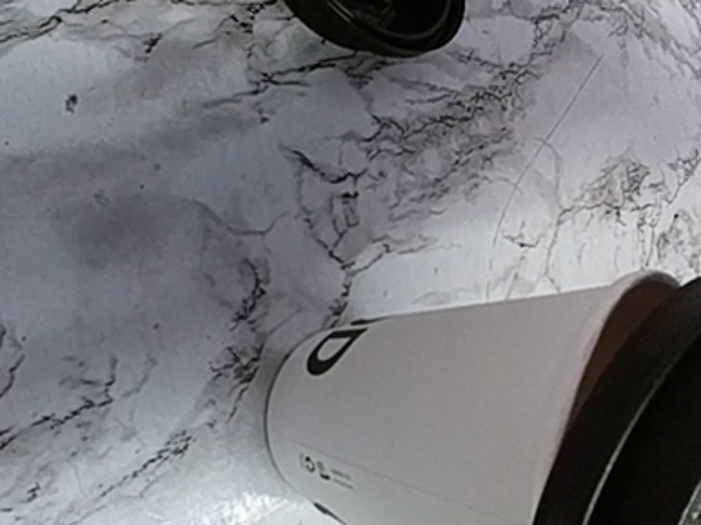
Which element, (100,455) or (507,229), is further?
(507,229)

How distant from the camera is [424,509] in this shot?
116 millimetres

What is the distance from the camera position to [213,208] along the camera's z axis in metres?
0.18

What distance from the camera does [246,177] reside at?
0.19 meters

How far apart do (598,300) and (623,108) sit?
30.6 centimetres

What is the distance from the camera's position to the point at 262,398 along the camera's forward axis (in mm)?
184

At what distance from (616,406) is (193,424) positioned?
121mm

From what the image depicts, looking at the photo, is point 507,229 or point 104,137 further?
point 507,229

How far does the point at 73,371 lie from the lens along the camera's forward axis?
0.15m

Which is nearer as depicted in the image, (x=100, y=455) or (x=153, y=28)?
(x=100, y=455)

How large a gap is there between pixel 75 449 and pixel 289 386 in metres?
0.06

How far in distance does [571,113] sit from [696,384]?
262 mm

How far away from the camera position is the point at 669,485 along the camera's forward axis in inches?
3.18

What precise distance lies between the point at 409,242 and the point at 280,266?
0.189 ft

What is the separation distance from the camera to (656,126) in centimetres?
39.8

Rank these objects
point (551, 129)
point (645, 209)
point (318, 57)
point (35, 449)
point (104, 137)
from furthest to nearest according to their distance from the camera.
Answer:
point (645, 209) > point (551, 129) > point (318, 57) > point (104, 137) > point (35, 449)

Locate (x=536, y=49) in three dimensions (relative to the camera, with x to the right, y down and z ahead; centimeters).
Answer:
(9.7, -11.4, 30.2)

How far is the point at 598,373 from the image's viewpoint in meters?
0.10

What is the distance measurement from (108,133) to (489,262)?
0.16 meters

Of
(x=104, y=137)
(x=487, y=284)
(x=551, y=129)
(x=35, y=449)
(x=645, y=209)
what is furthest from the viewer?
(x=645, y=209)

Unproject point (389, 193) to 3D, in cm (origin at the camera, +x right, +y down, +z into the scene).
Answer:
(1.4, -2.5, 22.6)

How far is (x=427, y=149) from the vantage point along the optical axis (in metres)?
0.24

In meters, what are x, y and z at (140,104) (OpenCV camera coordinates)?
(-0.061, -0.046, 0.167)
